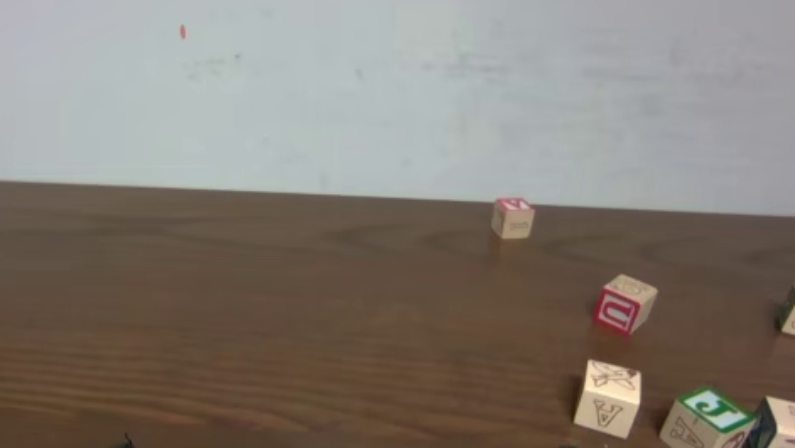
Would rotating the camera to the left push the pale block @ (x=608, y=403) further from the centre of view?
Yes
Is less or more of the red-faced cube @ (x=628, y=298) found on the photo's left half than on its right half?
Less
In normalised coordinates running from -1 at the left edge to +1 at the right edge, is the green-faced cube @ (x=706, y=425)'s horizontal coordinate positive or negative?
Positive
